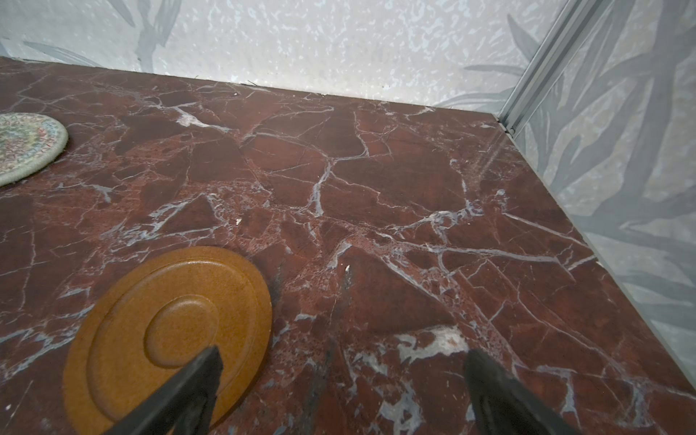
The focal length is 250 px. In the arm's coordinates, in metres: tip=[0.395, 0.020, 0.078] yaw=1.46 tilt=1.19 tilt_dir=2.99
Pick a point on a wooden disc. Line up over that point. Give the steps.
Wooden disc: at (192, 299)
Spot straight below the gripper: (324, 392)
Error right in the picture ≈ -0.090 m
Error up in the picture ≈ 0.047 m
Picture right, in the arm's axes = (cos(yaw), sin(yaw)) = (cos(1.46), sin(1.46)) = (0.111, 0.994)
Picture up, in the arm's axes = (-sin(yaw), cos(yaw)) = (-0.994, 0.111)
Move = error right * picture right + error up * picture up = -0.090 * (0.111, 0.994) + 0.047 * (-0.994, 0.111) = (-0.057, -0.084) m
Target = tip + move = (0.395, 0.020) + (-0.057, -0.084) = (0.338, -0.064) m
Length of the move = sqrt((-0.057)^2 + (-0.084)^2) = 0.102 m
Lined up already (within 0.02 m)? 0.102 >= 0.02, so no
